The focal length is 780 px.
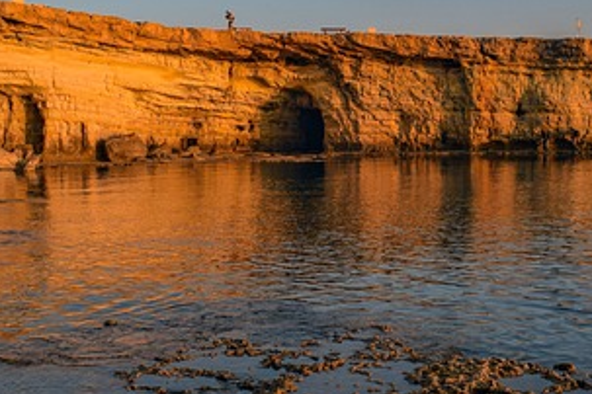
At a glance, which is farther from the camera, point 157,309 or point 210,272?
point 210,272

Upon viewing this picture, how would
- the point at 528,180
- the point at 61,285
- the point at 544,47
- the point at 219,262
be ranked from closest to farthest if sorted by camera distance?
the point at 61,285
the point at 219,262
the point at 528,180
the point at 544,47

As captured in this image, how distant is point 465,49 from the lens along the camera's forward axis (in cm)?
5215

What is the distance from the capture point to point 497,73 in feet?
178

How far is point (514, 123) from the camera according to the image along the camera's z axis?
2194 inches

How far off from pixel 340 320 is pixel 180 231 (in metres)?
9.34

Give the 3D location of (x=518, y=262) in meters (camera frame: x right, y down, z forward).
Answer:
(4.09, 1.20, 14.21)

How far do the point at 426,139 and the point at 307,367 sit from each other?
49.1 meters

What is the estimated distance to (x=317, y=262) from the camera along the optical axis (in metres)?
14.6

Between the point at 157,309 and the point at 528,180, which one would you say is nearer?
the point at 157,309

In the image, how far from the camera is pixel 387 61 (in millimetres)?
53500

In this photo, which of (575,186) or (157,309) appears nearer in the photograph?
(157,309)

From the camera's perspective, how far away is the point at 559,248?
15.7 meters

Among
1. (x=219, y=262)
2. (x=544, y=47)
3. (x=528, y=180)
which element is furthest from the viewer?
(x=544, y=47)

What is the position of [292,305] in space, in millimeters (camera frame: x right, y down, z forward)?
(-48, 1531, 11097)

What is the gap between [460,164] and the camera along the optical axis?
45087 millimetres

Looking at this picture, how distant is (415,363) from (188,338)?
2.76 meters

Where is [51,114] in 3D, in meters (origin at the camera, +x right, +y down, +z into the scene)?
(-13.44, -4.60, 43.73)

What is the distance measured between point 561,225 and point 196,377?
45.1 ft

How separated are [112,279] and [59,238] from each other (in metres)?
4.91

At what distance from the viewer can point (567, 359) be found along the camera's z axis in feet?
26.8

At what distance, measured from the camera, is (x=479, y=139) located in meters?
55.8

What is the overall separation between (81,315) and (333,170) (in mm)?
31255
